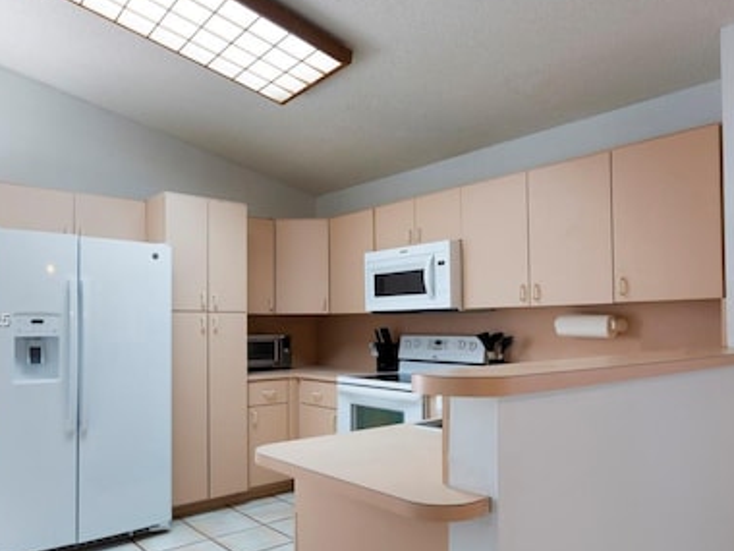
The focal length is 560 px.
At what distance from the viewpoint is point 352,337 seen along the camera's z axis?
450 centimetres

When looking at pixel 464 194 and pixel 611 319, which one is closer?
pixel 611 319

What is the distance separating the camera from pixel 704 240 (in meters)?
2.33

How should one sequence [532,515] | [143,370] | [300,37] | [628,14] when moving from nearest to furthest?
[532,515] < [628,14] < [300,37] < [143,370]

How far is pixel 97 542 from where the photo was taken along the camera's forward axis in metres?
3.03

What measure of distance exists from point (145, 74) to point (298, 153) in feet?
3.74

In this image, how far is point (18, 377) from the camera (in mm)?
2818

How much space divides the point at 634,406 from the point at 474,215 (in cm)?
205

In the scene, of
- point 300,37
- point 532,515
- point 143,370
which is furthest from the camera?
point 143,370

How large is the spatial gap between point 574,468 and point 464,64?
215cm

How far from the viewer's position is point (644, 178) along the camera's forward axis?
253 centimetres

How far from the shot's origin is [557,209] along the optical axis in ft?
9.38

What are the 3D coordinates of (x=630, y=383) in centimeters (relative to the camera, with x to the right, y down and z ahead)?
(64, 26, 132)

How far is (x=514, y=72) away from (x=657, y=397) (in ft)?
6.11

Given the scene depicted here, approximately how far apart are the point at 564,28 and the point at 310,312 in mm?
2601

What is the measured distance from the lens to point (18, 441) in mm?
2763

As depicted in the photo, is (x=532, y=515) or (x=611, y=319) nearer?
(x=532, y=515)

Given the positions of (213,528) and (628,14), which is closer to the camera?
(628,14)

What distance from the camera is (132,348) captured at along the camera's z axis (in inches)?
124

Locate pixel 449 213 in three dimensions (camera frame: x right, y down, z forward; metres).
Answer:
(0.50, -0.36, 3.41)

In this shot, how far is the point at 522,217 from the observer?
3018 mm

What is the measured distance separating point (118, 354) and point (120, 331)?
13cm

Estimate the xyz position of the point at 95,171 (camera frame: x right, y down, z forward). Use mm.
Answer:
(-1799, -678, 3840)
